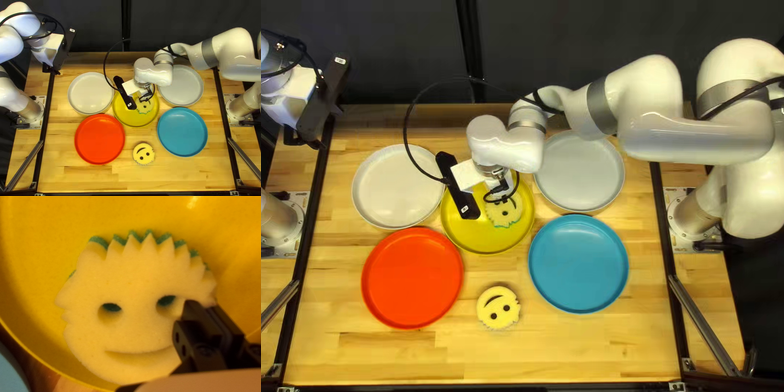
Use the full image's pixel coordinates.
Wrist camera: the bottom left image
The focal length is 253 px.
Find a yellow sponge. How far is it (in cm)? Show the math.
Location: (128, 329)
Edges: (92, 372), (172, 238)
Span in the image = √((172 − 92)² + (372 − 238)²) = 156 px
Actual span ≈ 10.0 cm
Depth = focal length × actual span / span in the image = 253 × 10.0 / 156 = 16.2 cm
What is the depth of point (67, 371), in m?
0.21
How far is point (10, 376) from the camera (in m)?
0.24
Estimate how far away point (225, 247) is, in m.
0.17
